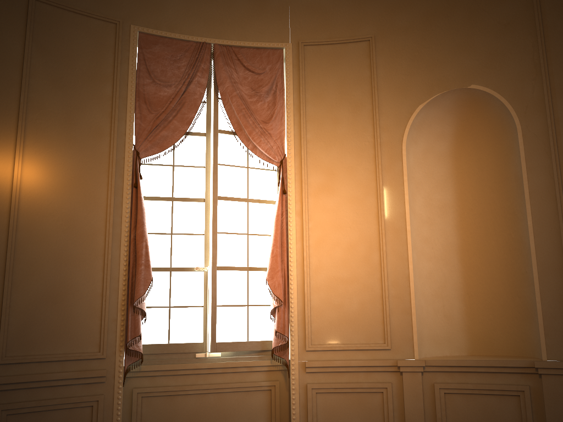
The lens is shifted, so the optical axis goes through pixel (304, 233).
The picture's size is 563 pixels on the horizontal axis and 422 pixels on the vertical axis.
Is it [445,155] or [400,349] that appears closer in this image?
[400,349]

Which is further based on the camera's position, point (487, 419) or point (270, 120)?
point (270, 120)

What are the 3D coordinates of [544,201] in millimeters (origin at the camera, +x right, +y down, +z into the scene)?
(1834, -245, 3717)

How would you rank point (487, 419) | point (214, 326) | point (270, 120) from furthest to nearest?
point (270, 120), point (214, 326), point (487, 419)

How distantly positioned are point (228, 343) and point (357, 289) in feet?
3.85

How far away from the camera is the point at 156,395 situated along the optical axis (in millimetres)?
3977

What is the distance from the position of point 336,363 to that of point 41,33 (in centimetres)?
351

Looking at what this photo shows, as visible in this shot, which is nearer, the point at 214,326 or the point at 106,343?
the point at 106,343

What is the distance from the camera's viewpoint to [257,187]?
4.47m

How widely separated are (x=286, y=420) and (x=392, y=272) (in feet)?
5.14

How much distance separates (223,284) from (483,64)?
289 cm

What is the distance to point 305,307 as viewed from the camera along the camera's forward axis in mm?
4094

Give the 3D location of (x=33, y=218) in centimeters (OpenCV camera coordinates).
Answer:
(-199, -11, 358)

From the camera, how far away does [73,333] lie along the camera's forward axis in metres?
3.61

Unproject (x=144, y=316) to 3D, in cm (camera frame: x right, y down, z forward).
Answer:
(-125, 65, 381)

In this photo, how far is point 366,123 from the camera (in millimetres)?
4356

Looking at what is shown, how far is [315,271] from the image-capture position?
164 inches

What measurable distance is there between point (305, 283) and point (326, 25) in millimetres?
2423

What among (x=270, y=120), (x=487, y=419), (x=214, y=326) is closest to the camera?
(x=487, y=419)

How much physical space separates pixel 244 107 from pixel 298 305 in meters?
1.82

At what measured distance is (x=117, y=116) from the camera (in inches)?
158

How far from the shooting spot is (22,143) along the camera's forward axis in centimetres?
360

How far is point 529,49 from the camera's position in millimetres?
3938
